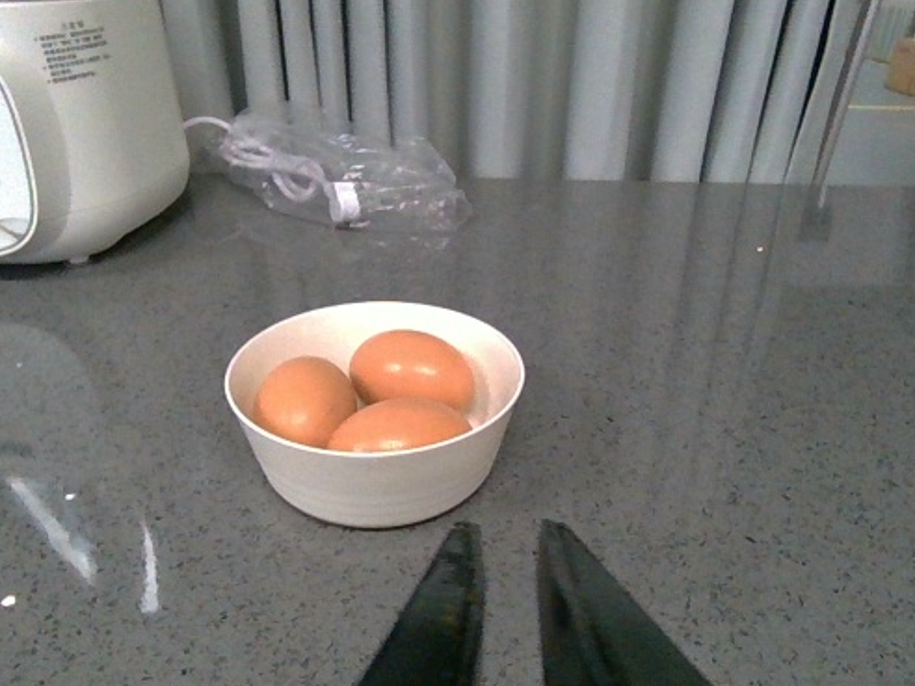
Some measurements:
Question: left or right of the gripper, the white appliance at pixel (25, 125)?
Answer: left

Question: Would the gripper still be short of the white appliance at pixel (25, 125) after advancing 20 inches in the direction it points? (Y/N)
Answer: N

